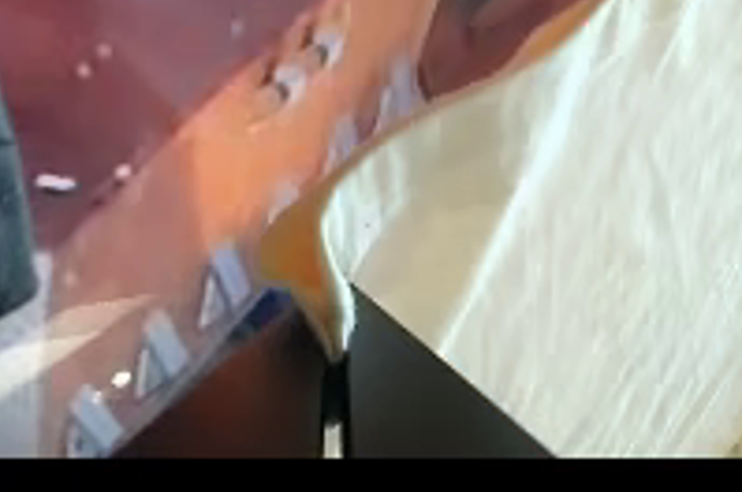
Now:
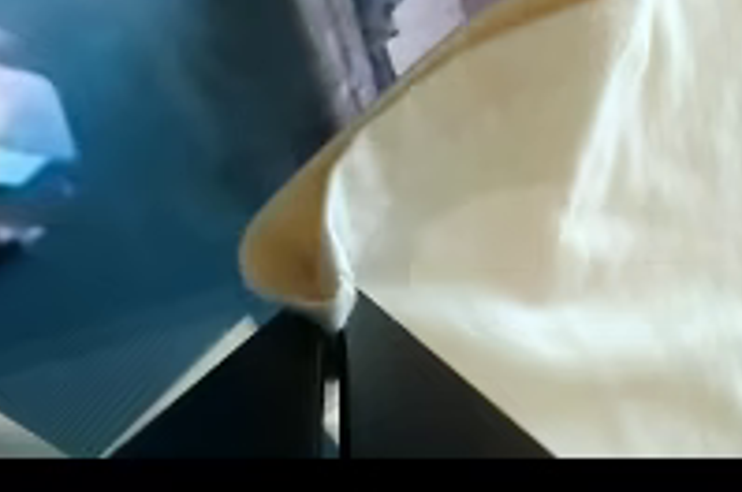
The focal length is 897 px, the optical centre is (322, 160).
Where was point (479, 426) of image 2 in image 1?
on the gripper
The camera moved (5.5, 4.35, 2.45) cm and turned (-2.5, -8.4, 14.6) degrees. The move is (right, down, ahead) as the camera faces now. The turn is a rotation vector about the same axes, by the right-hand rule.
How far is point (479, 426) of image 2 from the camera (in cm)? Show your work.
Match in image 1: it moves with the camera, so can't triangulate
Depth by eye ≈ 10.8 cm
